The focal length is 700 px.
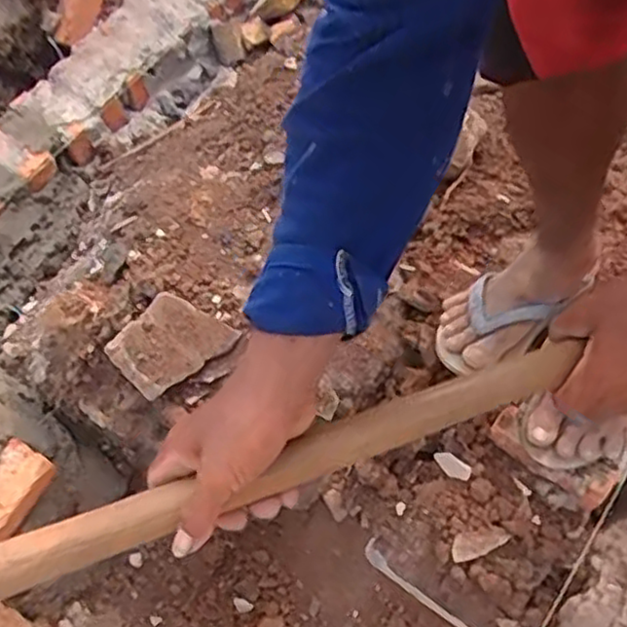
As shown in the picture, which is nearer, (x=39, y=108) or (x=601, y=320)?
(x=601, y=320)

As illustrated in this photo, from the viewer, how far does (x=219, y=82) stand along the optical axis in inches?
54.84

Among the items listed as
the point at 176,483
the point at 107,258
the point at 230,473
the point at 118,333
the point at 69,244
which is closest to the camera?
the point at 230,473

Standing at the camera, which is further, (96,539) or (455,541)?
(455,541)

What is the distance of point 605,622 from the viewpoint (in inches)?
32.14

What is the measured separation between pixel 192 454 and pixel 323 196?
7.48 inches

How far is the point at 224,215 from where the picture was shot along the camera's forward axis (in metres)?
0.958

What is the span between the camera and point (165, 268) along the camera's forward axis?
890mm

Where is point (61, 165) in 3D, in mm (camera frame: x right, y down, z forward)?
(-462, -271, 1259)

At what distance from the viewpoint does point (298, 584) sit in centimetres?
102.5

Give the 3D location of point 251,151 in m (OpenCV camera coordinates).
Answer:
(-0.092, -0.240, 1.033)

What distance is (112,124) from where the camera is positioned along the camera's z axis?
1321 mm

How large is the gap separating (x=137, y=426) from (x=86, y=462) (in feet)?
0.544

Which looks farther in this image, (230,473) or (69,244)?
(69,244)

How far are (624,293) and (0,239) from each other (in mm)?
1042

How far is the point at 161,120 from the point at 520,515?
0.971m

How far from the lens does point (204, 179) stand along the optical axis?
102.4 cm

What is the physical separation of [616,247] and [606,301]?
57.3cm

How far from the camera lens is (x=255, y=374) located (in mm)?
442

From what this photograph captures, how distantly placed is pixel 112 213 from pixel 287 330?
26.61 inches

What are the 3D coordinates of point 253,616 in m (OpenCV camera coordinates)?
(-0.089, 0.451, 1.031)

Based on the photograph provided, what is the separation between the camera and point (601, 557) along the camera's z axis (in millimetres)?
891

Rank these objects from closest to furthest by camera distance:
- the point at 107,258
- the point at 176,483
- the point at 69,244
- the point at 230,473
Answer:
the point at 230,473 < the point at 176,483 < the point at 107,258 < the point at 69,244
